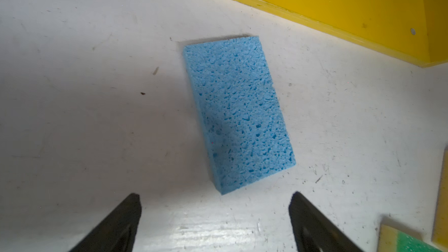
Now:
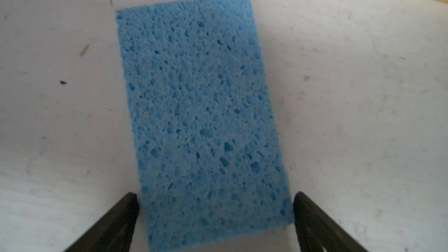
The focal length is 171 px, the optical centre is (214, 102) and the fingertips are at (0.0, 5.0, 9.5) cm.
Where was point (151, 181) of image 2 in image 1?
[218, 149]
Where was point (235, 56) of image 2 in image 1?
[256, 73]
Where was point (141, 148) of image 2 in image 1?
[210, 130]
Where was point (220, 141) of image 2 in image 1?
[253, 122]
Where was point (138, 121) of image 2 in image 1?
[206, 114]
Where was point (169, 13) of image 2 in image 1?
[217, 48]
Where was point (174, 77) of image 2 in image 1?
[224, 86]
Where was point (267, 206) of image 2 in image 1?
[281, 157]
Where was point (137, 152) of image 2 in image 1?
[208, 133]
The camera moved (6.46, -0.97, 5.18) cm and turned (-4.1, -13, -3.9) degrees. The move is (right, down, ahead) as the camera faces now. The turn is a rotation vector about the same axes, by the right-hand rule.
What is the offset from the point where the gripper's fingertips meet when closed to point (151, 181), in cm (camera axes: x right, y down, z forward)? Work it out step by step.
In image 1: (218, 149)
Lens distortion: small
Without the rotation = (218, 149) rotated by (4.1, 13, 3.9) degrees = (254, 139)
Disparity in x = 254 - 151 = 103 px
Pixels from centre = 254 - 214 = 40 px
Depth = (focal length · move right - pixels from centre · move ahead) / disparity = (171 · 6.46 - 40 · 5.18) / 103 = (1104.66 - 207.2) / 103 = 897.46 / 103 = 8.7 cm
Right of the camera ≈ -3.2 cm
Down from the camera ≈ 3.7 cm
Offset = (right, down, depth) - fingertips = (-3.2, 3.7, 8.7) - (0.0, 5.0, 9.5) = (-3.2, -1.3, -0.8) cm
Between the fingers? maybe
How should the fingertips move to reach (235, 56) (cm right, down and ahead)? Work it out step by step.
In image 1: (256, 73)
Lens distortion: small
Without the rotation = (256, 73) rotated by (4.1, 13, 3.9) degrees = (304, 62)
Disparity in x = 304 - 235 = 69 px
Pixels from centre = 304 - 214 = 90 px
Depth = (focal length · move right - pixels from centre · move ahead) / disparity = (171 · 6.46 - 90 · 5.18) / 69 = (1104.66 - 466.2) / 69 = 638.46 / 69 = 9.3 cm
Right of the camera = (x - centre x) · depth / focal length = (235 - 214) · 9.3 / 171 = 1.1 cm
Down from the camera = (y - centre y) · depth / focal length = (56 - 102) · 9.3 / 171 = -2.5 cm
Offset = (right, down, depth) - fingertips = (1.1, -2.5, 9.3) - (0.0, 5.0, 9.5) = (1.1, -7.5, -0.2) cm
Between the fingers? no
